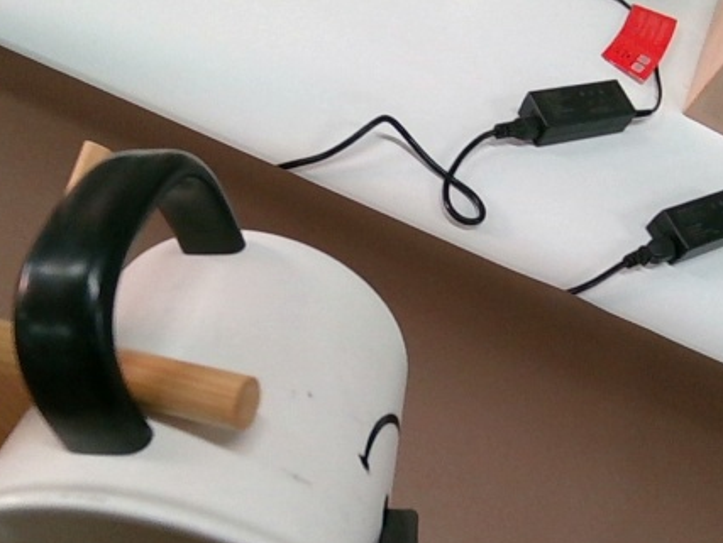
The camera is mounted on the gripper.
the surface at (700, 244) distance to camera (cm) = 56
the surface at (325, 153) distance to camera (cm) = 57
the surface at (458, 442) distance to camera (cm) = 46
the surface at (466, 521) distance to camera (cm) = 43
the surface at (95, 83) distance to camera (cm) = 57
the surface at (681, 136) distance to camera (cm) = 66
